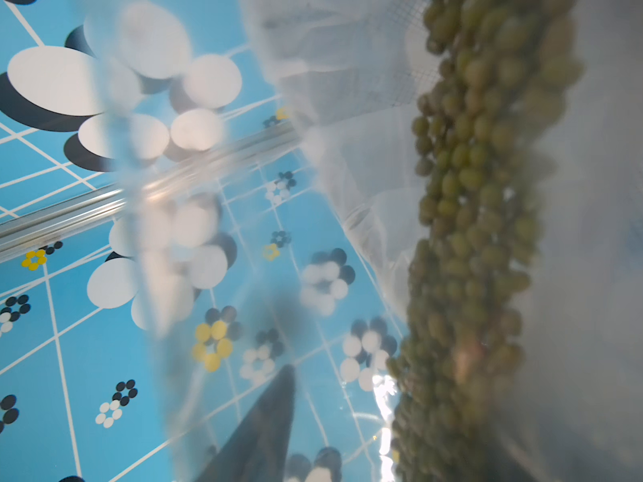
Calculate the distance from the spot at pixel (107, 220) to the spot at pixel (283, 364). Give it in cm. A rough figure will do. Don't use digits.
thirty-seven centimetres
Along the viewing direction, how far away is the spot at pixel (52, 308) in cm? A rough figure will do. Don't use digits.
forty-seven centimetres
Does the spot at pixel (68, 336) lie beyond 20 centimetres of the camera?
yes
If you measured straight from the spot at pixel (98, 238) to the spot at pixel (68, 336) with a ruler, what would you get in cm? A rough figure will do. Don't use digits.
fourteen centimetres
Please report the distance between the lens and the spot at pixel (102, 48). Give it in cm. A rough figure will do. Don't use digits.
thirty-three centimetres
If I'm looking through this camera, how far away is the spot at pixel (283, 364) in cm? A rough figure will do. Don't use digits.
forty-five centimetres
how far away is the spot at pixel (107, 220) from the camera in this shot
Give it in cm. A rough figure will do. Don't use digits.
fifty centimetres
